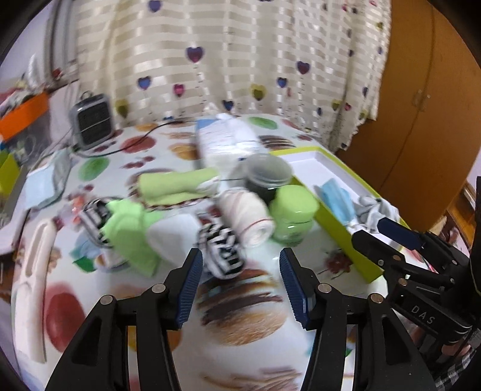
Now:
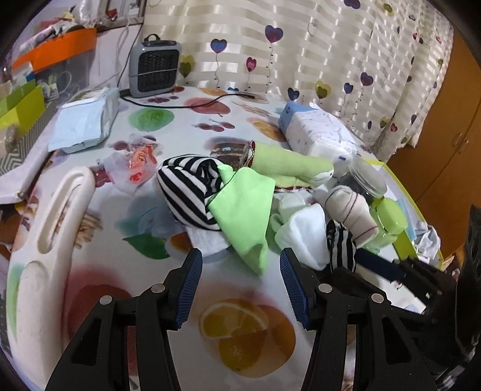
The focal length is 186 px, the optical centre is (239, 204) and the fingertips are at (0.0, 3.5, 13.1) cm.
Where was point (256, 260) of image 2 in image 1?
[143, 266]
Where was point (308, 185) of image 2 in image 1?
[204, 195]
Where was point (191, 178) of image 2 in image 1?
[92, 216]
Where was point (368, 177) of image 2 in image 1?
[261, 171]
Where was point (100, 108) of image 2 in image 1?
[51, 172]
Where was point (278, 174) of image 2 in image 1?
[166, 195]
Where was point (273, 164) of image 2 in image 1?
[154, 189]
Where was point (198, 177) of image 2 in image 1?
[97, 214]
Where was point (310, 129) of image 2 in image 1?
[204, 143]
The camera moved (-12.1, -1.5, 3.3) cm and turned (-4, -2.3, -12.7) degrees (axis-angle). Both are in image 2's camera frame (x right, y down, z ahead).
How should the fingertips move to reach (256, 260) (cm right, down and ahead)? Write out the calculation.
Same point in image 1: (143, 266)
Lens distortion: too large to triangulate
Depth ≈ 14.5 cm
Right of the camera ≈ 1.4 cm
Down from the camera ≈ 4.5 cm
Offset = (right, down, depth) − fingertips = (1.4, 4.5, 14.5) − (0.0, 3.5, 13.1) = (1.4, 1.0, 1.4) cm
Would the fingertips close on that exact spot? maybe
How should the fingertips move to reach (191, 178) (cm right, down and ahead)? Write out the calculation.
Same point in image 1: (92, 216)
Lens distortion: too large to triangulate
Depth ≈ 13.4 cm
Right of the camera = (x − centre x) × depth / focal length = (191 − 239) × 13.4 / 186 = -3.5 cm
Down from the camera = (y − centre y) × depth / focal length = (178 − 204) × 13.4 / 186 = -1.9 cm
Offset = (right, down, depth) − fingertips = (-3.5, -1.9, 13.4) − (0.0, 3.5, 13.1) = (-3.5, -5.4, 0.3) cm
Would the fingertips close on that exact spot? no
